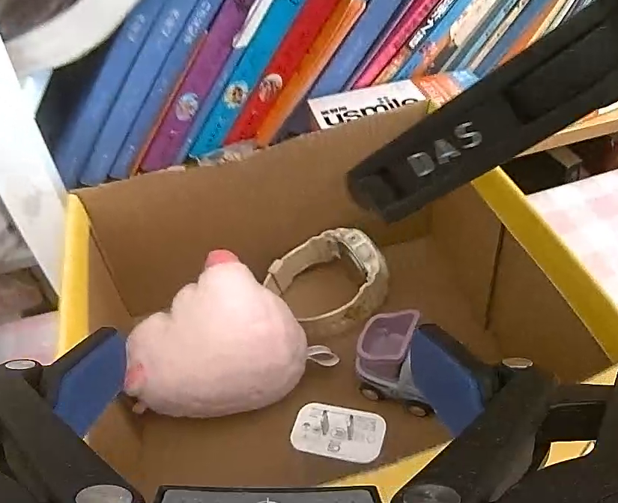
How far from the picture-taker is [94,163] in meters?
0.431

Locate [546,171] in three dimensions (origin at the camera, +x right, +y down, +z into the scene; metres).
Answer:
(0.240, -0.076, 0.523)

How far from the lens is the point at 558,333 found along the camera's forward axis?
10.25 inches

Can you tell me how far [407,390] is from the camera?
1.013 feet

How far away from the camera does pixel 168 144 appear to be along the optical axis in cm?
43.4

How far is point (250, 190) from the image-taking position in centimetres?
34.8

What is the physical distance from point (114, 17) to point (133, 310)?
0.673ft

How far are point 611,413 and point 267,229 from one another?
306 millimetres

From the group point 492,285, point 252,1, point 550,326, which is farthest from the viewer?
point 252,1

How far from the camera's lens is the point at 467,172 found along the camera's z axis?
0.126 metres

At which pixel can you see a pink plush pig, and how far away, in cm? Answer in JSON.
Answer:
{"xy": [223, 349], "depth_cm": 29.2}

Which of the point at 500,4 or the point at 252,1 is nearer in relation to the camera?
the point at 252,1

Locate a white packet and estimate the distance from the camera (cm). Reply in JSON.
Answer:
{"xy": [338, 432], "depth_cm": 26.2}

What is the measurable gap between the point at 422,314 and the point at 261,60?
8.73 inches

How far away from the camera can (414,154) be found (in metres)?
0.131

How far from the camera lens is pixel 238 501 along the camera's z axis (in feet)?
0.208

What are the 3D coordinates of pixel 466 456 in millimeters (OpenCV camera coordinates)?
(22, 29, 72)

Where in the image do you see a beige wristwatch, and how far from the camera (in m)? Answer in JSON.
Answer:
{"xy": [335, 275], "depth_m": 0.401}

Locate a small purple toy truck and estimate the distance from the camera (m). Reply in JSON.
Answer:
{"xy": [385, 349], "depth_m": 0.312}

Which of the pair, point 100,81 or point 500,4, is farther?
point 500,4

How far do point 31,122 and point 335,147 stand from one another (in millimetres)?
195
